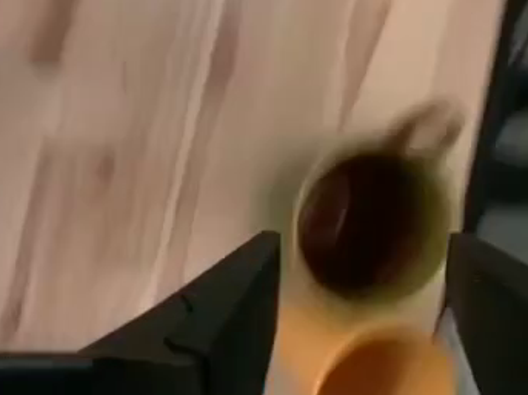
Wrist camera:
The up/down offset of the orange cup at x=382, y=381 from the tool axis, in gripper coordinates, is 16.6 cm down.
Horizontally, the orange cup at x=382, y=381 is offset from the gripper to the right.
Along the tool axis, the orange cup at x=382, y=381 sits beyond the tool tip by 14.1 cm.
